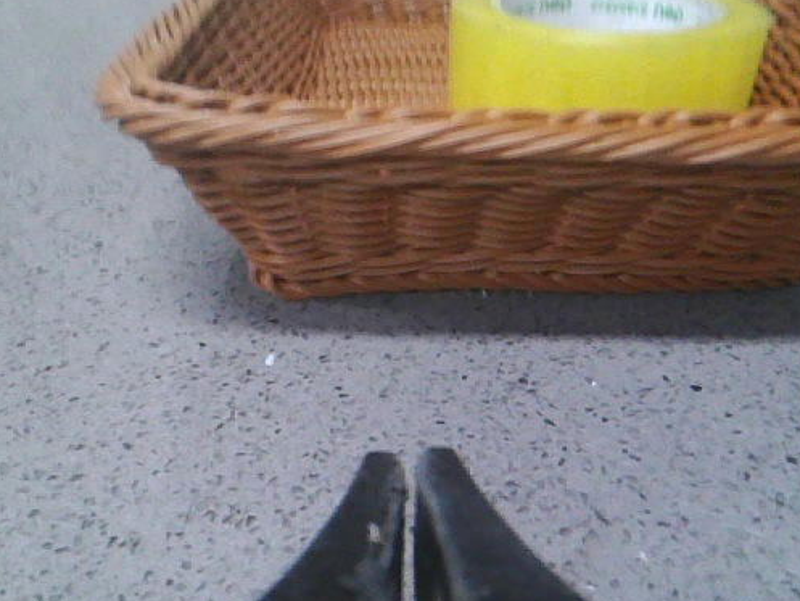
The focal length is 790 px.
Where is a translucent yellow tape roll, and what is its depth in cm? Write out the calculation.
Position in the image: (609, 42)
Edge pixels: (450, 41), (765, 44)
Size in the image = √((765 - 450)² + (44 - 41)²) = 315 px
Physical size ≈ 10.3 cm
Depth = focal length · physical size / size in the image = 790 · 10.3 / 315 = 25.8 cm
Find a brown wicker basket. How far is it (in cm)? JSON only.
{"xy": [374, 207], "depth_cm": 20.3}
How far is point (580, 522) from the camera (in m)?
0.173
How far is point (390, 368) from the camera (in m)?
0.216
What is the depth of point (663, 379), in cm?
21.3
